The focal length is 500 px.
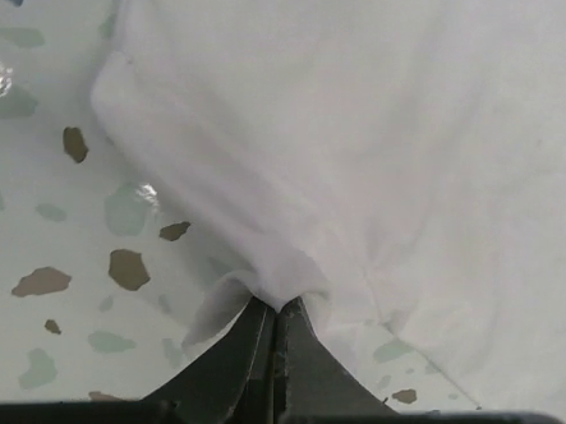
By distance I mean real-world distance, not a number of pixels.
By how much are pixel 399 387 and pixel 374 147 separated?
0.507 ft

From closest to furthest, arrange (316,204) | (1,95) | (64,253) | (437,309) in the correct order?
(1,95)
(64,253)
(316,204)
(437,309)

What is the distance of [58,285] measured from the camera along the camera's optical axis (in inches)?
8.32

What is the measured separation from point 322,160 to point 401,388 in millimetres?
159

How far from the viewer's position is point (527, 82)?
0.779 feet

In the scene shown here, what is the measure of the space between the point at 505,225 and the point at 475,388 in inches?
4.68

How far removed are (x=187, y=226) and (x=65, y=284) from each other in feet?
0.18

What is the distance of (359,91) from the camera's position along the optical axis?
0.707 ft

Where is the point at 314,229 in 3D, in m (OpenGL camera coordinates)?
(0.015, -0.008, -0.232)

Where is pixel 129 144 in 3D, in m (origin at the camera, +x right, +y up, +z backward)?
(-0.059, 0.026, -0.195)

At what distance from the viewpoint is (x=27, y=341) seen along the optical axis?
217 mm

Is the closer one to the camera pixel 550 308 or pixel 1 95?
pixel 1 95

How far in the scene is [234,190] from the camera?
21.3 cm

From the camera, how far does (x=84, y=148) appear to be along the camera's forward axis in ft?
0.64

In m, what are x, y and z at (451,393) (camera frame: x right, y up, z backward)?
(0.109, -0.117, -0.313)

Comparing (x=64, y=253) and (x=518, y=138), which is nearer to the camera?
(x=64, y=253)

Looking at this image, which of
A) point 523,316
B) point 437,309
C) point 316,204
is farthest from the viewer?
point 523,316

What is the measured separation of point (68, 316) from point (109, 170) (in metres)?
0.07

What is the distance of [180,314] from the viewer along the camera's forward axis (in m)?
0.23

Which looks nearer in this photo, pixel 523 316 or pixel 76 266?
pixel 76 266

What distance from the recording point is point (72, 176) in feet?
0.64

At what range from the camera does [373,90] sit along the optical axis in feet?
0.71

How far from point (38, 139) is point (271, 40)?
95mm
